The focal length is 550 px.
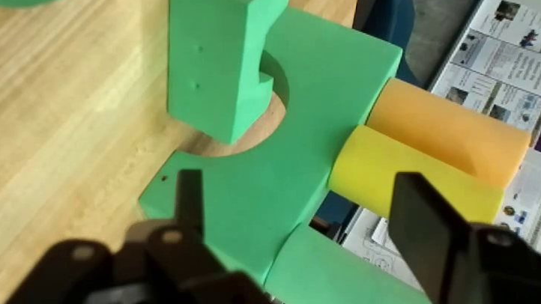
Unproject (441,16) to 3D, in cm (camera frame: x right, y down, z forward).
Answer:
(125.8, -101.0, 426.7)

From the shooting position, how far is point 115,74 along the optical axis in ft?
0.679

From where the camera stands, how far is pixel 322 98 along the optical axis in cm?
29.9

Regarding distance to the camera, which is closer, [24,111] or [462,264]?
[462,264]

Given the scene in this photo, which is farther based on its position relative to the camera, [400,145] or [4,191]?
[400,145]

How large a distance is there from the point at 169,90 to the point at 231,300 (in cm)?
17.2

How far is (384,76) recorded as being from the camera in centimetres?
30.5

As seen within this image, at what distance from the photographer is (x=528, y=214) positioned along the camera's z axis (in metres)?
3.462

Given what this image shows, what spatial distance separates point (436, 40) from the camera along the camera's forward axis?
414.6cm

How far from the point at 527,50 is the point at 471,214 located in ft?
13.962

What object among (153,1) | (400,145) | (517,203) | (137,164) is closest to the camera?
(153,1)

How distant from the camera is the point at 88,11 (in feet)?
0.579

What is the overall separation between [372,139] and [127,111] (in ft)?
0.405

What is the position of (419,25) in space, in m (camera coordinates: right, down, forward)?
(1.087, -0.933, 4.207)

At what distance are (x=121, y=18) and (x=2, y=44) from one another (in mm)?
54

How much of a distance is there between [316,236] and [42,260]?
0.178 metres

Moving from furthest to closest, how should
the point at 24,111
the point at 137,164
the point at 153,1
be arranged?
the point at 137,164
the point at 153,1
the point at 24,111

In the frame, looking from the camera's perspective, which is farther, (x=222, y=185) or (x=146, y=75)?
(x=222, y=185)

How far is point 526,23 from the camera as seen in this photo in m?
4.240

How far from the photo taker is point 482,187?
269 mm

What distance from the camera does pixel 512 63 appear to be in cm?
403.7

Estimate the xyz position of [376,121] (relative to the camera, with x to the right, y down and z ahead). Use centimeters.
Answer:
(5.6, -1.6, 30.3)

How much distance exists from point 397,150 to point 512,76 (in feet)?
13.272
